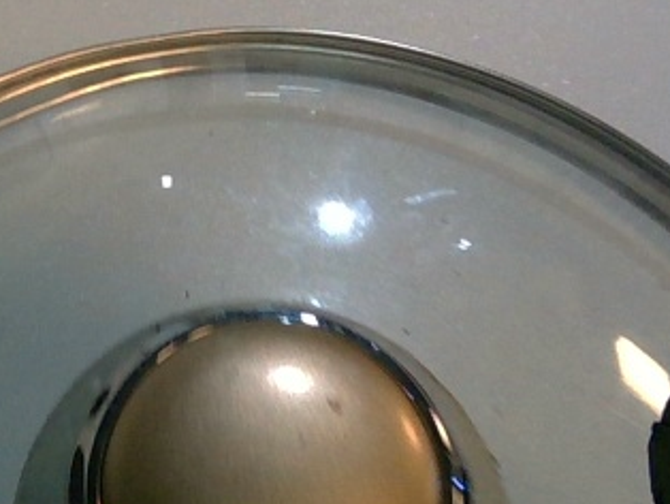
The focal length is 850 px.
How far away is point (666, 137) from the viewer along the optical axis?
23.1cm

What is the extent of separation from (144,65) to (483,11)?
101 mm

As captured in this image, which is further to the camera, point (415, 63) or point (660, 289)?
point (415, 63)

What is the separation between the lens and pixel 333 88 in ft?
0.736

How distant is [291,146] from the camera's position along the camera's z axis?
21.2 cm

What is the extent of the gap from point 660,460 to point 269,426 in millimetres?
46

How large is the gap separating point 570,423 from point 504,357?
0.060 feet

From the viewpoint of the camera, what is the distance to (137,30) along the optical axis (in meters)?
0.233

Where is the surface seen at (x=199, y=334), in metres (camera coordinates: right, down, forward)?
(-0.017, 0.010, 0.105)

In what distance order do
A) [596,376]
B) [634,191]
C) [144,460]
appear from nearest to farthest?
[144,460], [596,376], [634,191]

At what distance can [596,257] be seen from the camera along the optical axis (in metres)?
0.203

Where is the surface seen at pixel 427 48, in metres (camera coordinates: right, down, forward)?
(0.025, -0.056, 0.240)

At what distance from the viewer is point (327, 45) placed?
0.765 feet

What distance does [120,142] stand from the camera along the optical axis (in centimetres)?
20.8

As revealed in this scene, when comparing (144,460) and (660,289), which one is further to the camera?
(660,289)

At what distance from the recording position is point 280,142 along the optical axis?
213 mm

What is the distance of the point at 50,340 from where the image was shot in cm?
17.7

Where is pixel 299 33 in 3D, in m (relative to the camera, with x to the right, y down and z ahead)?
(-0.010, -0.060, 0.233)

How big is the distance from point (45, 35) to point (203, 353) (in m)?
0.159

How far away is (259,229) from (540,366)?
6.8 centimetres

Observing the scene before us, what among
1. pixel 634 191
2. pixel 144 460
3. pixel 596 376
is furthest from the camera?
pixel 634 191

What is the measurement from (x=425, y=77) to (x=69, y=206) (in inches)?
3.89

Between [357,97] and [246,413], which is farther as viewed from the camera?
[357,97]
